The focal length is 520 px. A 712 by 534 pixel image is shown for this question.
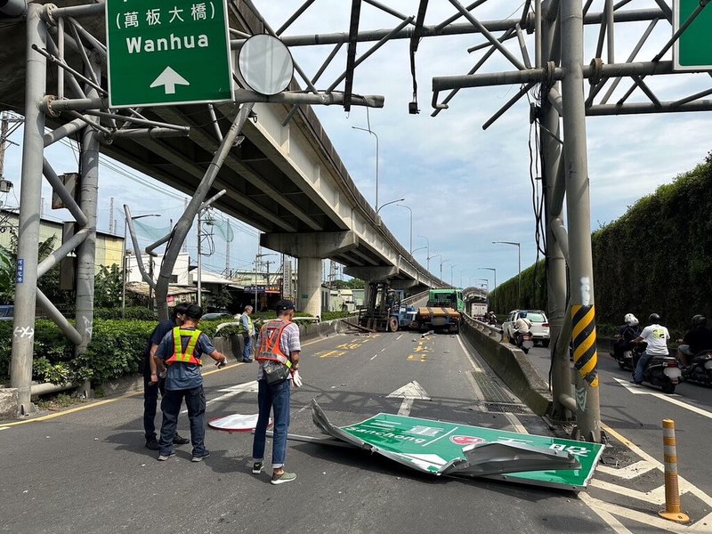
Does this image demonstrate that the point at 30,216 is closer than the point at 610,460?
No

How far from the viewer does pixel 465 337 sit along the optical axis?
29.5 meters

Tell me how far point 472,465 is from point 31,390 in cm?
676

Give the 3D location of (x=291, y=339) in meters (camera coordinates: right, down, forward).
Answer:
(-0.64, 0.72, 5.16)

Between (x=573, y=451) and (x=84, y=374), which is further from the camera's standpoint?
(x=84, y=374)

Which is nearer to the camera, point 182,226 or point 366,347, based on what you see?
point 182,226

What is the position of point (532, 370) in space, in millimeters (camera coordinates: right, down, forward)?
(3585, 2104, 10469)

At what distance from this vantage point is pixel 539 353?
1977 centimetres

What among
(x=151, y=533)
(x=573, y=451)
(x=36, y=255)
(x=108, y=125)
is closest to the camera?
(x=151, y=533)

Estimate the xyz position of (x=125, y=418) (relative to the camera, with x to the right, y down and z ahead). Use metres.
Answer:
(-3.38, 2.23, 7.59)

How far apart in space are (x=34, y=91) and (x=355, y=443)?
24.0 ft

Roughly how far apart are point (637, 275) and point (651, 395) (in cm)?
1102

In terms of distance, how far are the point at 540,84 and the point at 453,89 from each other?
1.47m

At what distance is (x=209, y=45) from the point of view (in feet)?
22.6

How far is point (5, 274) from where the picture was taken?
15.0 m

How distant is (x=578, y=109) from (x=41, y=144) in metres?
7.94

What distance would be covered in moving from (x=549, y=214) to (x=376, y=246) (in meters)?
28.9

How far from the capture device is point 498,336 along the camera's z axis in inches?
687

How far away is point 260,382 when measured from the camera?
522 cm

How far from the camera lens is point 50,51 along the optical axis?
337 inches

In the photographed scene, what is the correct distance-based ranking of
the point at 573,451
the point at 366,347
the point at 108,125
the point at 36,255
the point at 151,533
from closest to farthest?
the point at 151,533, the point at 573,451, the point at 36,255, the point at 108,125, the point at 366,347

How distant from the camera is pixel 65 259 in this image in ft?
31.0

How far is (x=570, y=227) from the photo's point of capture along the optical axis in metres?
6.45
